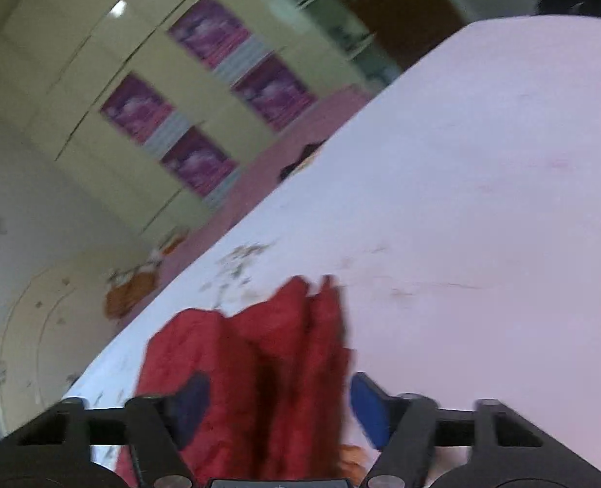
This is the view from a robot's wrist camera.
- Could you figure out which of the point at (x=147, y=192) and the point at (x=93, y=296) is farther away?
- The point at (x=147, y=192) sits farther back.
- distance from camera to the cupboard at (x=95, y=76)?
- It's 201 cm away.
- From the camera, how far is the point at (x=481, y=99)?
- The point at (x=481, y=99) sits about 46 cm away.
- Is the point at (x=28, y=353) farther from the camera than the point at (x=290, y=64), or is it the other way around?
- Probably the point at (x=290, y=64).
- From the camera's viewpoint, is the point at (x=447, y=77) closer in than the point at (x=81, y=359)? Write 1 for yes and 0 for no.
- 1
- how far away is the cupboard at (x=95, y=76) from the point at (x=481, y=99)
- They're about 245 cm apart.
